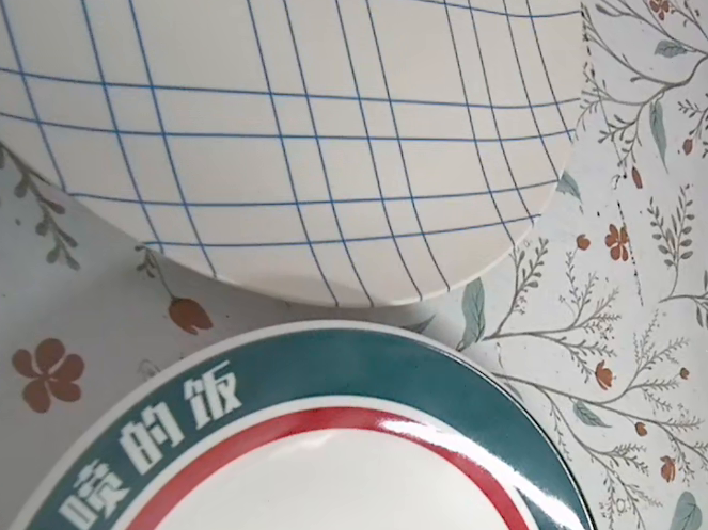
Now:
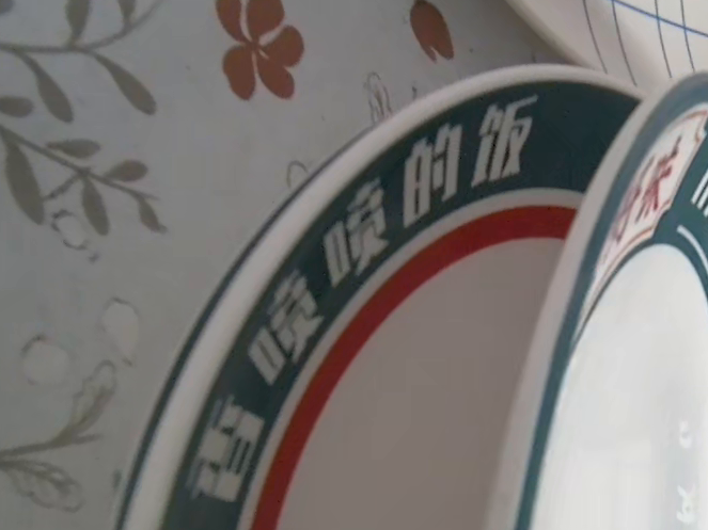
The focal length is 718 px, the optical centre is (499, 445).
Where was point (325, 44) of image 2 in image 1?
[100, 356]
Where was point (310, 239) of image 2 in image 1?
[44, 515]
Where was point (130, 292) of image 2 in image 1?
out of view
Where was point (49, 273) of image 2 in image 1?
out of view
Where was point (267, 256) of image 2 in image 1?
out of view
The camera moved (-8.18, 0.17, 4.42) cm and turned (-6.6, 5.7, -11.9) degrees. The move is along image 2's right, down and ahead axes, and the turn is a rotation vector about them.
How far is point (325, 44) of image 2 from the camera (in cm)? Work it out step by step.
Match in image 1: (100, 356)
Lens distortion: small, but non-square pixels can throw off triangulation
Estimated depth ≈ 12.7 cm
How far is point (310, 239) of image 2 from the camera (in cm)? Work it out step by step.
Match in image 1: (44, 515)
Lens distortion: small, but non-square pixels can throw off triangulation
Estimated depth ≈ 8.9 cm
